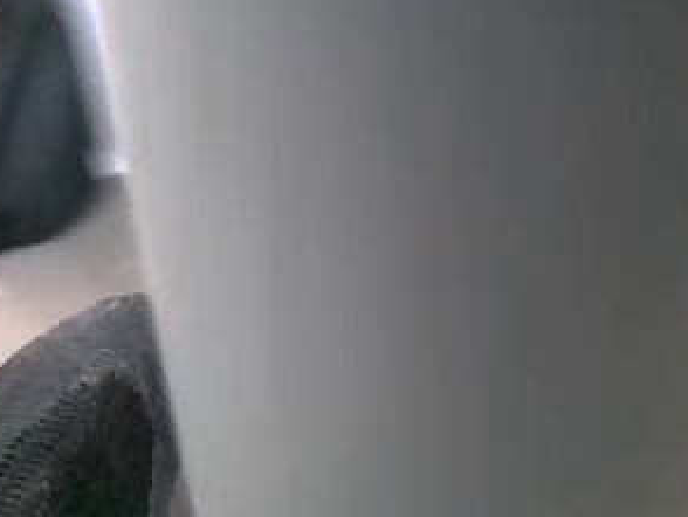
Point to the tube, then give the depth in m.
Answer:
[611, 169], 0.044 m

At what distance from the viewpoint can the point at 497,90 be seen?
43mm

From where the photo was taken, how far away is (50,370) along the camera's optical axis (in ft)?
0.250

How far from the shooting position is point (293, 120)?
4.8 cm

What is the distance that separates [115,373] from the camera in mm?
78

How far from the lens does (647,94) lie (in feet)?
0.136

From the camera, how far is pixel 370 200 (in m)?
0.049

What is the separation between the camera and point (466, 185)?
4.6cm

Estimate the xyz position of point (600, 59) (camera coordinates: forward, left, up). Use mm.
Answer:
(41, -11, 9)

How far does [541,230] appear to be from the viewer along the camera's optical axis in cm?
4.6

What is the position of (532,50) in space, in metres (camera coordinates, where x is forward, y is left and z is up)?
(0.041, -0.008, 0.009)
